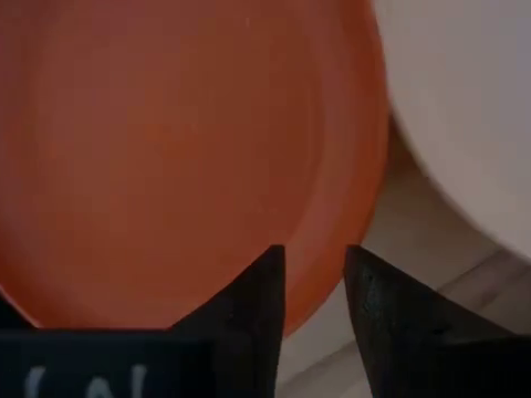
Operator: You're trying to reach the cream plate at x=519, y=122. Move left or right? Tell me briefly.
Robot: Right, judging by the image.
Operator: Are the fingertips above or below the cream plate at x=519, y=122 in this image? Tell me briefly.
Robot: In the image, the fingertips are below the cream plate at x=519, y=122.
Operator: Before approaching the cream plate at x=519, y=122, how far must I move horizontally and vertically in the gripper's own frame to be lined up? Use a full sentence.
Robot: Move the gripper 5.8 cm to the right and 4.2 cm up.
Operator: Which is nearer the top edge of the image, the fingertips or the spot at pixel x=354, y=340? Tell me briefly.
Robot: The fingertips are closer to the top edge than the spot at pixel x=354, y=340.
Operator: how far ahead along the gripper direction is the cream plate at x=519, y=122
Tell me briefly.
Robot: Looks like 1 centimeter.
